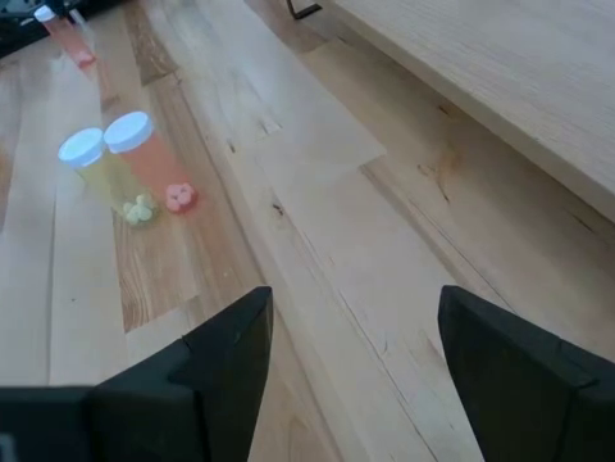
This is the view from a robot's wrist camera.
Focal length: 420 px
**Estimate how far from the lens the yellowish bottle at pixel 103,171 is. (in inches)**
Roughly 9.3 in from the viewpoint.

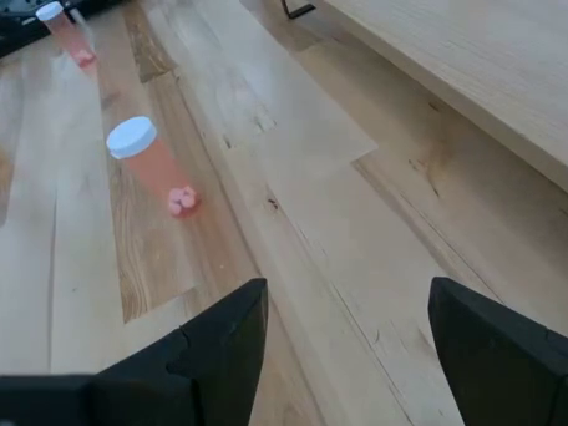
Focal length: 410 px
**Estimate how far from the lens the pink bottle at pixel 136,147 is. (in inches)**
Roughly 8.5 in from the viewpoint.

